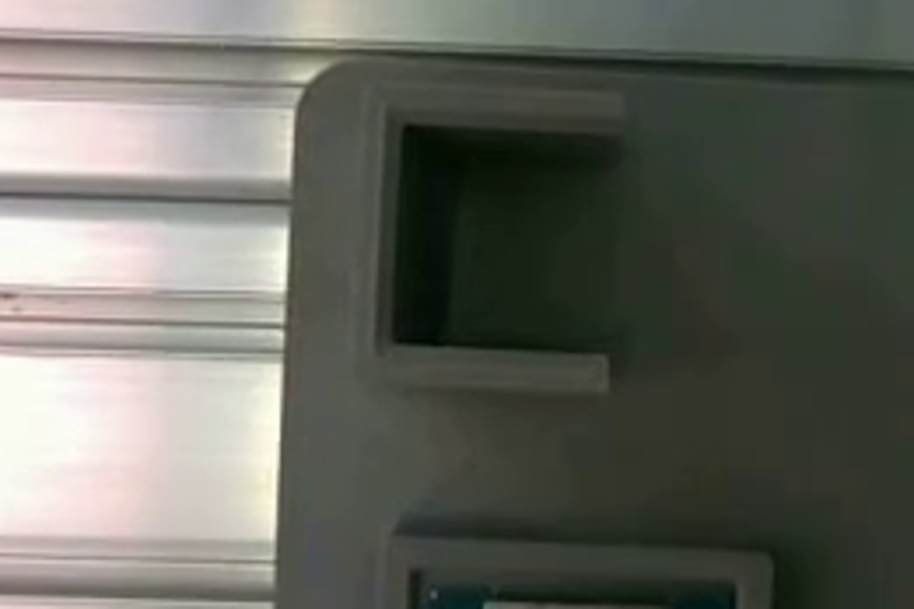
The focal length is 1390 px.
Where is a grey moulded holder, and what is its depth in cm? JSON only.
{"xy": [495, 180], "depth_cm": 21.3}
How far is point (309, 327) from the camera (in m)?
0.214
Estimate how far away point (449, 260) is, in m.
0.212
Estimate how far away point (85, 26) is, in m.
0.217
